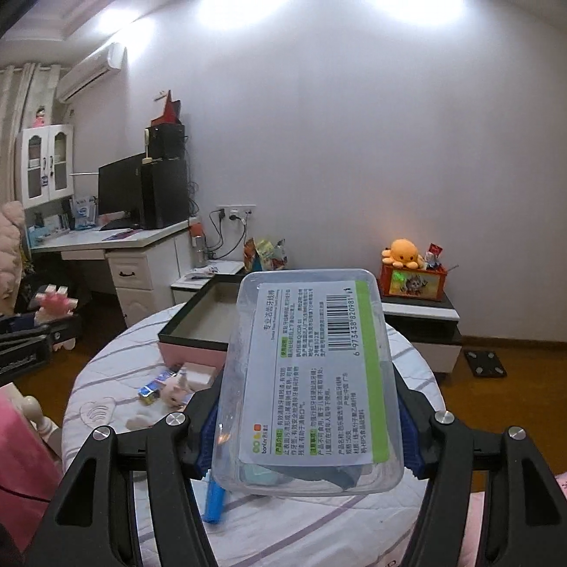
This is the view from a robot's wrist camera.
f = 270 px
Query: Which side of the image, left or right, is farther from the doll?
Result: right
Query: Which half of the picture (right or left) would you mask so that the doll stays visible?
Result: right
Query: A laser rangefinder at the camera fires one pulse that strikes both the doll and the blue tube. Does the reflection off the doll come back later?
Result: yes
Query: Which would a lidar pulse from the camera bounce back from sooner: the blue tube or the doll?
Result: the blue tube
